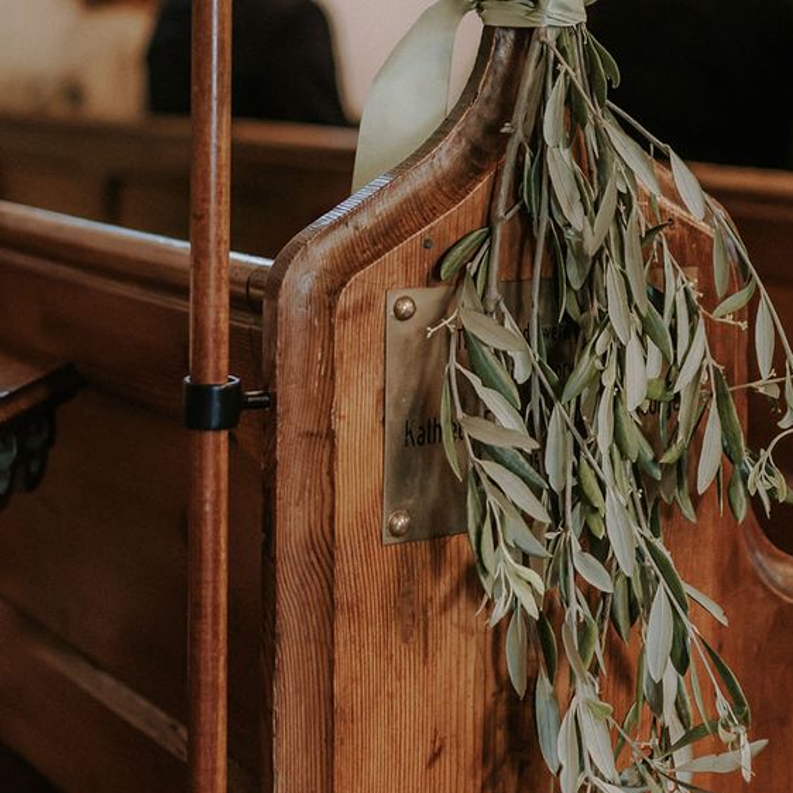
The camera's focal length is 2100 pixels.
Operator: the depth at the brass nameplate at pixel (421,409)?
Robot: About 1.31 m
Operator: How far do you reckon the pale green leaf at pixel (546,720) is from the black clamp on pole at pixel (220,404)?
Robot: About 0.29 m
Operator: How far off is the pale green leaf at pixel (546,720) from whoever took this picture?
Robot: About 1.31 m
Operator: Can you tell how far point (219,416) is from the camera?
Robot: About 1.19 m
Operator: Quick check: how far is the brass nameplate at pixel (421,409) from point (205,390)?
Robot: About 0.17 m
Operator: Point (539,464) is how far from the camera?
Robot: About 1.32 m
